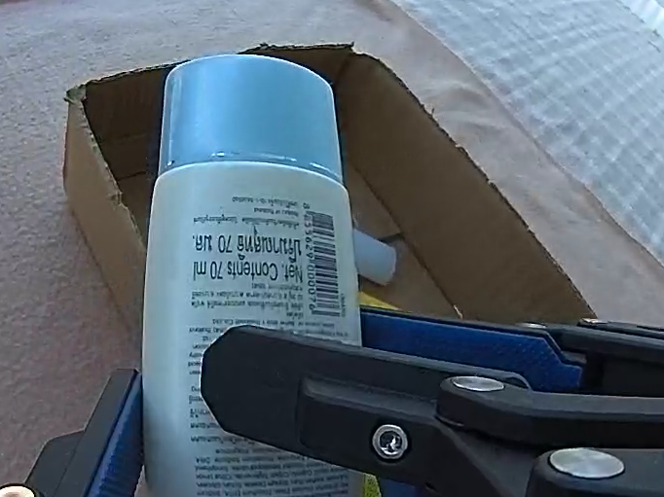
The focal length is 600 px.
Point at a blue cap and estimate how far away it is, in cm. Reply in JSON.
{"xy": [225, 106], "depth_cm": 12.2}
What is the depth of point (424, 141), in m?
0.299
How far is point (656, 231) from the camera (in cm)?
43.0
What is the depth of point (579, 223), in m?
0.391
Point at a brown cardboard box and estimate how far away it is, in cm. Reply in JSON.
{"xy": [468, 255], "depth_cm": 29.1}
